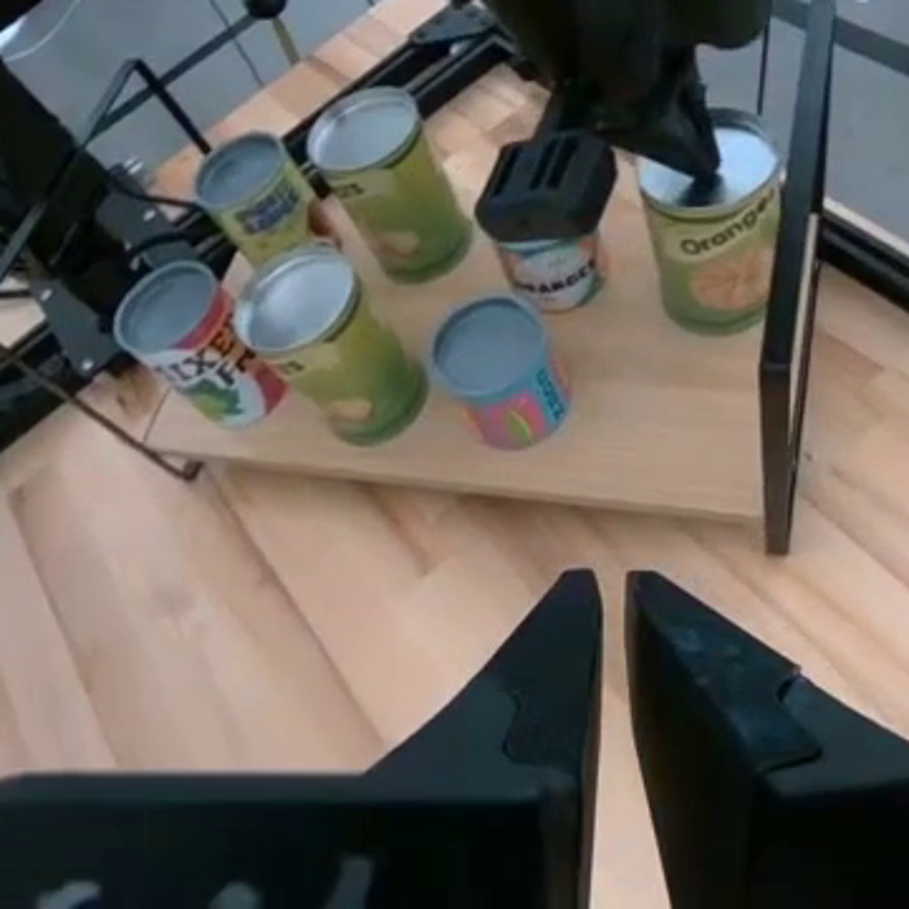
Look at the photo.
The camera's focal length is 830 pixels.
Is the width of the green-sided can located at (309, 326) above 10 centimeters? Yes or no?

no

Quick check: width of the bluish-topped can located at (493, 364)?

5.4 centimeters

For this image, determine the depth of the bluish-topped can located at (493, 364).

42.6 centimeters

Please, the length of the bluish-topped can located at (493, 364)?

8.3 centimeters

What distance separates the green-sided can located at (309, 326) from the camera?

41.1 centimeters

